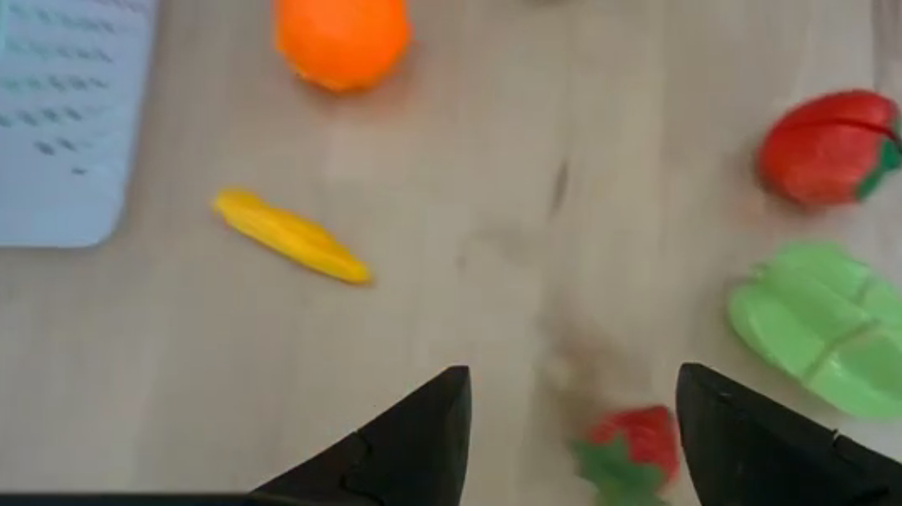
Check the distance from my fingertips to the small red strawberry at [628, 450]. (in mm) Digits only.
94
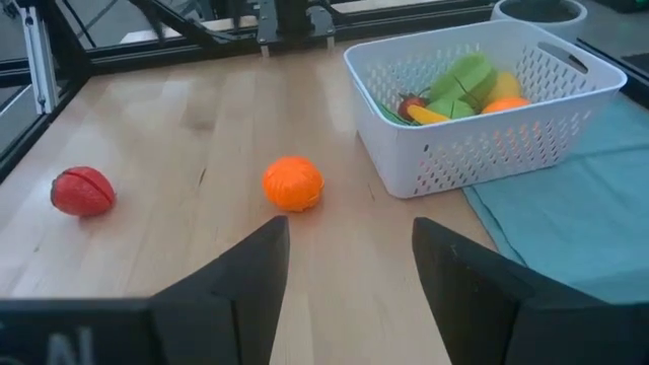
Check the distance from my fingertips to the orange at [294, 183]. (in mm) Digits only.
172
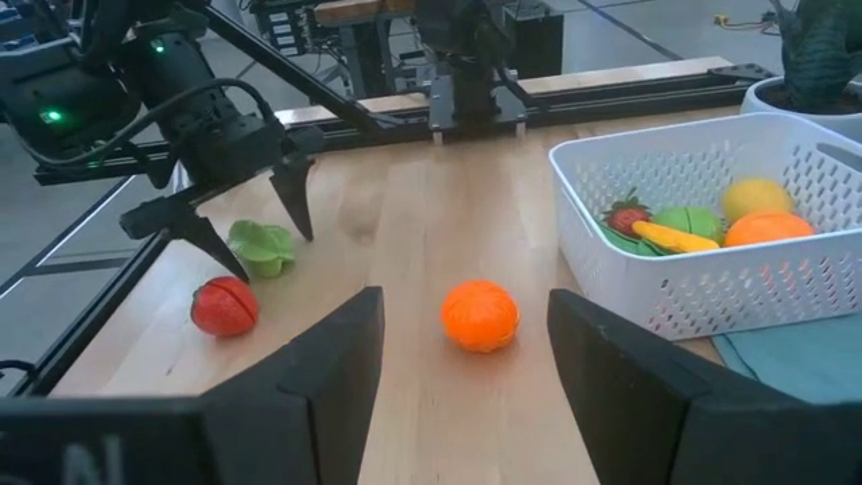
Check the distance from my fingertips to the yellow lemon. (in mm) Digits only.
336
